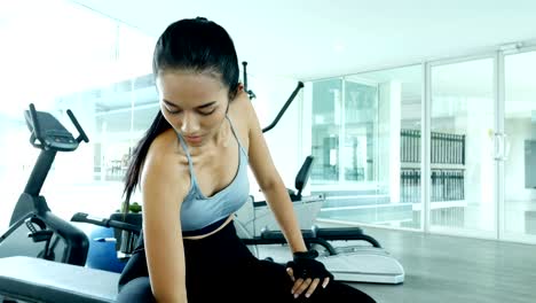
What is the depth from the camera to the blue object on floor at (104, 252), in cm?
259.8
